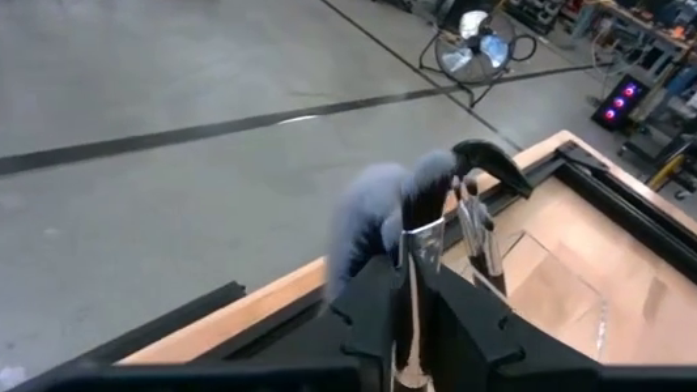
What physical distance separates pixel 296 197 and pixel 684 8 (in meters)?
4.395

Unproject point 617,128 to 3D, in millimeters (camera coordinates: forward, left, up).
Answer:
(3496, -2318, 580)

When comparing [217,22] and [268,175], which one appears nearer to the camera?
[268,175]

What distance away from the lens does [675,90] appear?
3146 millimetres

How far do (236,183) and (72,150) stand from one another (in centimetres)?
50.3

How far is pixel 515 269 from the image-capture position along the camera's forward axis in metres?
0.317

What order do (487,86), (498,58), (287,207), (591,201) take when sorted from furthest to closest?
1. (487,86)
2. (498,58)
3. (287,207)
4. (591,201)

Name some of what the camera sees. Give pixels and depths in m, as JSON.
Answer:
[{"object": "handle", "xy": [407, 384], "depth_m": 0.097}, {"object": "silver ferrule", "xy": [424, 243], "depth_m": 0.101}]

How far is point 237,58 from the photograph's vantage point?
215.1 centimetres

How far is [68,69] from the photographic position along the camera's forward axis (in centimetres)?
165.1

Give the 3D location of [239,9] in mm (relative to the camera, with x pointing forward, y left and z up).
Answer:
(2572, 643, 1110)

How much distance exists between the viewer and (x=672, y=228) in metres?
0.445

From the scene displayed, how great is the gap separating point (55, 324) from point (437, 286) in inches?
46.01

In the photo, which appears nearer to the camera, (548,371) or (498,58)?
(548,371)

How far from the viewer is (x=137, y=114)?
1.602 m

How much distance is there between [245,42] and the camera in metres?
2.293

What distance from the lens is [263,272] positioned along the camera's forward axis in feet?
4.199

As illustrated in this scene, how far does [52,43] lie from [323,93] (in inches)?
44.69
